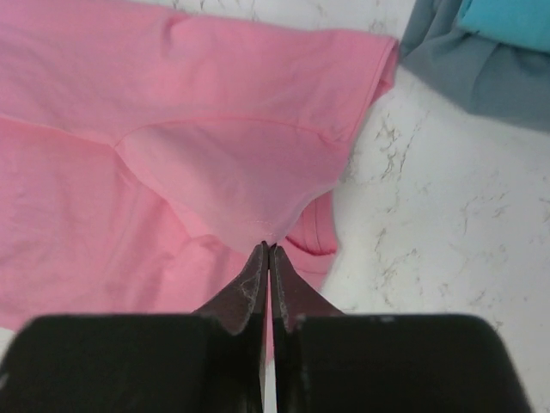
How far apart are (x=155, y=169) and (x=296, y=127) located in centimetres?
12.5

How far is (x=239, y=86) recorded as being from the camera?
0.30 meters

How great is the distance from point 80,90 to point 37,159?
76mm

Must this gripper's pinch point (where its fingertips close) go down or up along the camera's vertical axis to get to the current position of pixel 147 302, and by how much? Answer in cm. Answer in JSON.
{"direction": "down", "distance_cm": 6.7}

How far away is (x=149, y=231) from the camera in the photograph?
306mm

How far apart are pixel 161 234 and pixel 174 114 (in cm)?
10.8

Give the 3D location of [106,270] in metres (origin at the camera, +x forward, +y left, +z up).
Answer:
(0.310, 0.155, -0.059)

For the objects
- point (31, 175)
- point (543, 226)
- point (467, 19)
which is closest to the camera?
point (467, 19)

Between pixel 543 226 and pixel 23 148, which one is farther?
pixel 23 148

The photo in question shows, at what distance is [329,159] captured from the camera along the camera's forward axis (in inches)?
11.31

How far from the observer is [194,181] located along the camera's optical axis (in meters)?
0.27

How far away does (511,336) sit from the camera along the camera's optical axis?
0.28 metres

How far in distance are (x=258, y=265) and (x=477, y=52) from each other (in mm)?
239

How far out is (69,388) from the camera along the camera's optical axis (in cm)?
3.0

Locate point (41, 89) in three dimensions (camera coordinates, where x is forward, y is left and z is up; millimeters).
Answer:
(310, 217, 110)

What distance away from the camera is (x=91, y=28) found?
30.6cm

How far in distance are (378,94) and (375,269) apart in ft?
0.50

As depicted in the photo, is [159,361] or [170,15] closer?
[159,361]

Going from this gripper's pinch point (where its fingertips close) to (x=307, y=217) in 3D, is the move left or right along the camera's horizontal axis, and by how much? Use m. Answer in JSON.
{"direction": "right", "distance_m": 0.031}

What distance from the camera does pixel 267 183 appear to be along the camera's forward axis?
0.883ft

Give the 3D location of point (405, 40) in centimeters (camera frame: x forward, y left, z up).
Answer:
(28.2, -11.2, 14.2)

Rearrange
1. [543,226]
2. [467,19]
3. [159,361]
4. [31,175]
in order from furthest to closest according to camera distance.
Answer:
[31,175] → [543,226] → [467,19] → [159,361]

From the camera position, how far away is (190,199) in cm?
26.7

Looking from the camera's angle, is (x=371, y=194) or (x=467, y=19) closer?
(x=467, y=19)

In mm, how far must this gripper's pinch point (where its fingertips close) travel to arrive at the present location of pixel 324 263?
151

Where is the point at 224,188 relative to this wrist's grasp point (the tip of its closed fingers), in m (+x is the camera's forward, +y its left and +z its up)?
(0.113, 0.036, 0.035)

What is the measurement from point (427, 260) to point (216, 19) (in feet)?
0.92
